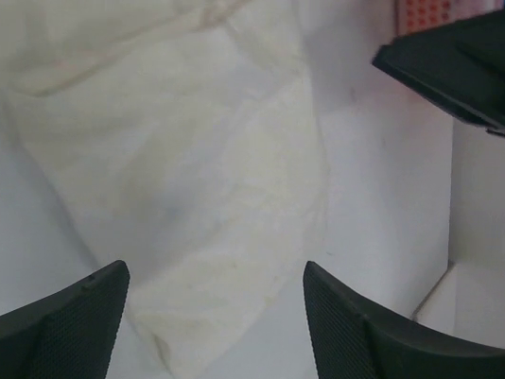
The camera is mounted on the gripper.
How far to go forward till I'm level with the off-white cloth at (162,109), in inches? Around 5.4 inches forward.
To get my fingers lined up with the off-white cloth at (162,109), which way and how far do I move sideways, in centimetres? Just about 3.9 centimetres to the left.
